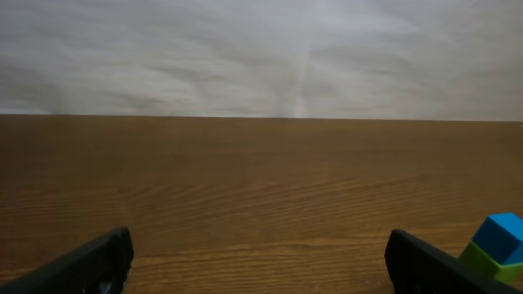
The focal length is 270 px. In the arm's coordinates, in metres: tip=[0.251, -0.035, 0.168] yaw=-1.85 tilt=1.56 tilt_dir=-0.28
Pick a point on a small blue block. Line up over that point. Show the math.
Small blue block: at (498, 237)
Spot straight below the gripper: below the image
Offset right in the image ~ 0.203 m
Offset up in the image ~ 0.104 m
Image right, in the arm's axes = (cos(yaw), sin(yaw)) = (cos(-1.85), sin(-1.85)) = (-0.276, -0.961)
Image up, in the arm's axes = (-sin(yaw), cos(yaw)) = (0.961, -0.276)
Move = offset right * image right + offset up * image up = 0.203 * (-0.276, -0.961) + 0.104 * (0.961, -0.276) = (0.044, -0.224) m
Goal = tip + move = (0.251, -0.035) + (0.044, -0.224) = (0.295, -0.259) m
Length of the move = sqrt(0.044**2 + (-0.224)**2) = 0.228 m
Lined up to begin with (within 0.02 m)? 0.228 >= 0.02, so no
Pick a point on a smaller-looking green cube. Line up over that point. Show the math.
Smaller-looking green cube: at (475, 257)
Spot straight below the gripper: below the image
Offset right in the image ~ 0.195 m
Offset up in the image ~ 0.103 m
Image right, in the arm's axes = (cos(yaw), sin(yaw)) = (cos(-1.85), sin(-1.85)) = (-0.276, -0.961)
Image up, in the arm's axes = (-sin(yaw), cos(yaw)) = (0.961, -0.276)
Move = offset right * image right + offset up * image up = 0.195 * (-0.276, -0.961) + 0.103 * (0.961, -0.276) = (0.045, -0.216) m
Goal = tip + move = (0.251, -0.035) + (0.045, -0.216) = (0.296, -0.251) m
Length of the move = sqrt(0.045**2 + (-0.216)**2) = 0.221 m
Lined up to begin with (within 0.02 m)? 0.221 >= 0.02, so no
